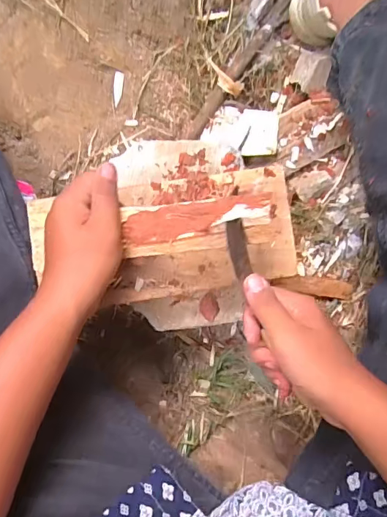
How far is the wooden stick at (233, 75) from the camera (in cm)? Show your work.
Edges: (269, 24), (188, 138)
Actual size ≈ 18.9 cm
Size in pixels = √((269 − 188)² + (138 − 24)²) = 140 px
Focal length ≈ 430 px
Distance from the camera = focal length × actual size / size in pixels = 430 × 18.9 / 140 = 58.0 cm
